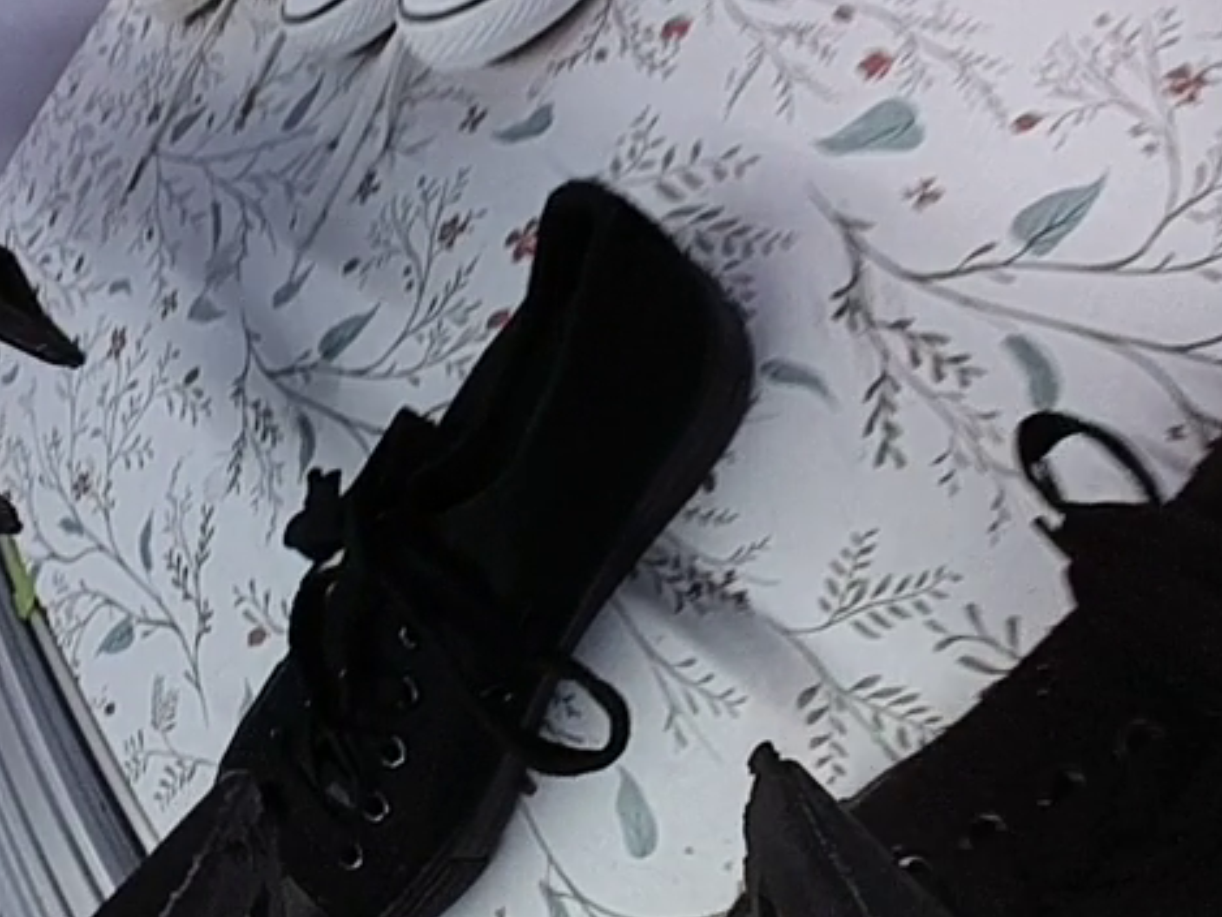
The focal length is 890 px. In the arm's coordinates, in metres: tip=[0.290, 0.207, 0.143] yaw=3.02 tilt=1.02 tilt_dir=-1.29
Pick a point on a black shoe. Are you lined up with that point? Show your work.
Black shoe: at (1100, 827)
Going straight down, the gripper lands at: (803, 769)
Error right in the image ≈ 0.069 m
Error up in the image ≈ -0.018 m
Image right, in the arm's axes = (cos(yaw), sin(yaw)) = (cos(3.02), sin(3.02)) = (-0.993, 0.121)
Image up, in the arm's axes = (-sin(yaw), cos(yaw)) = (-0.121, -0.993)
Move = error right × image right + error up × image up = 0.069 × (-0.993, 0.121) + (-0.018) × (-0.121, -0.993) = (-0.066, 0.026) m
Goal = tip + move = (0.290, 0.207) + (-0.066, 0.026) = (0.224, 0.233) m
Length of the move = √((-0.066)² + 0.026²) = 0.071 m
Lined up (within 0.02 m)? 0.071 ≥ 0.02, so no
